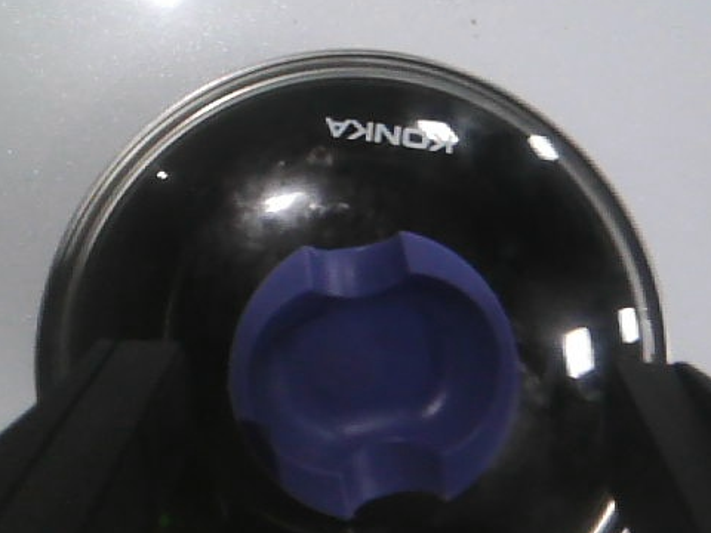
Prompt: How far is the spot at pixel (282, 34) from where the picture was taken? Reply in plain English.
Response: That's 296 millimeters.

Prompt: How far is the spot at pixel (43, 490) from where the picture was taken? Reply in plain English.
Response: That's 78 millimeters.

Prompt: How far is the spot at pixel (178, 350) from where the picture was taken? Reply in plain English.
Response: That's 104 millimeters.

